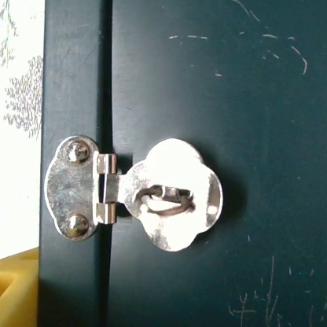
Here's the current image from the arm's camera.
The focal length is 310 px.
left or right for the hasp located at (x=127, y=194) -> Left, I think.
